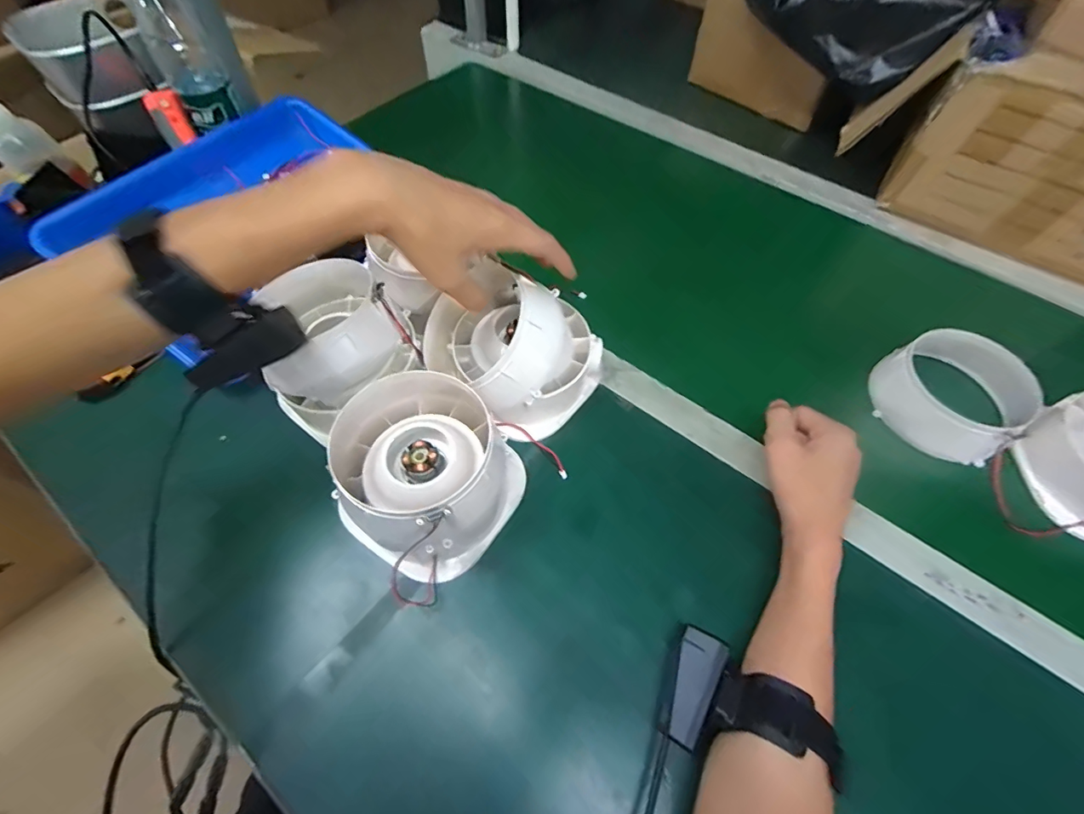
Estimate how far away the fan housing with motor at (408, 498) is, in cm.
37.6
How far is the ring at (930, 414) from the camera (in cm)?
46.6
